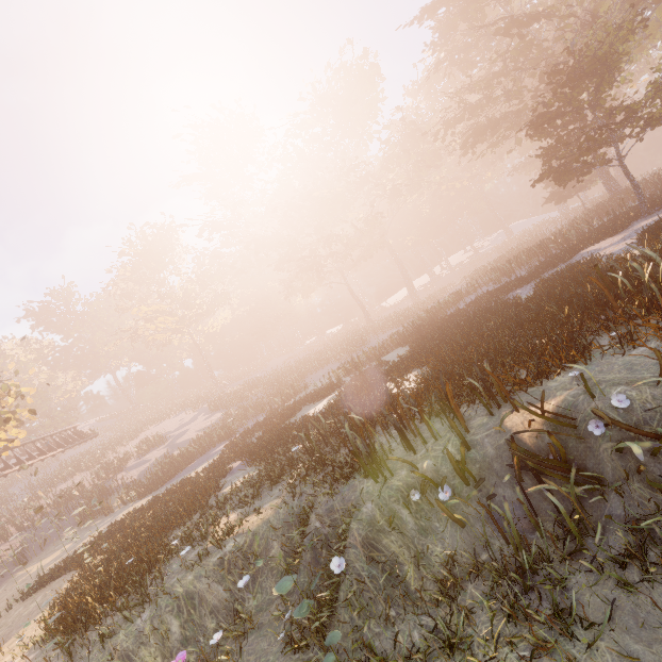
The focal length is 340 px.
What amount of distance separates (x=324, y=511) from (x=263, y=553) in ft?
6.99

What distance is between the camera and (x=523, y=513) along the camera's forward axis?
5083 millimetres

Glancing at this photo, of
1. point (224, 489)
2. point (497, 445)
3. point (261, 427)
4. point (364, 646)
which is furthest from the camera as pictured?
point (261, 427)

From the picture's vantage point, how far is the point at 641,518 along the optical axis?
3.71m

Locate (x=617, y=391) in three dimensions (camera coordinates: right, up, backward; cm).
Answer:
(405, -85, -479)

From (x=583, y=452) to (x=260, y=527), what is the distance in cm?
652

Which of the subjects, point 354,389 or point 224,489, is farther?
point 354,389

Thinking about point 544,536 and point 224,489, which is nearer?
point 544,536

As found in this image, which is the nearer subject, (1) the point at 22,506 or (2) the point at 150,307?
(1) the point at 22,506

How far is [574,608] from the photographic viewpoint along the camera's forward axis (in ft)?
11.1

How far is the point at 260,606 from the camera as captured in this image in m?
6.70

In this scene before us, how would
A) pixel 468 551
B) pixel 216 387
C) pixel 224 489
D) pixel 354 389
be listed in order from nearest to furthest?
pixel 468 551
pixel 224 489
pixel 354 389
pixel 216 387

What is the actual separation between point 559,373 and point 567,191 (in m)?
40.3

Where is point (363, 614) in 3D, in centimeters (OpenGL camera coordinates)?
(45, -394, -468)

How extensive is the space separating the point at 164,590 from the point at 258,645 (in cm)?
259

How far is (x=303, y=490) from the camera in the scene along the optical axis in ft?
25.9

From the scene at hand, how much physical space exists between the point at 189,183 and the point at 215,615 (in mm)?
59748

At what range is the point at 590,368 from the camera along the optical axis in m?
5.88

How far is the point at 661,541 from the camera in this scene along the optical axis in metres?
3.78

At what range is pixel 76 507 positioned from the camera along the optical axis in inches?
1104

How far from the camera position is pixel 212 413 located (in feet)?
132

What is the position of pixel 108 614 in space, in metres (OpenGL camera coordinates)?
(-4.86, -6.17, -7.35)

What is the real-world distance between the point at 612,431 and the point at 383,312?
65635 mm
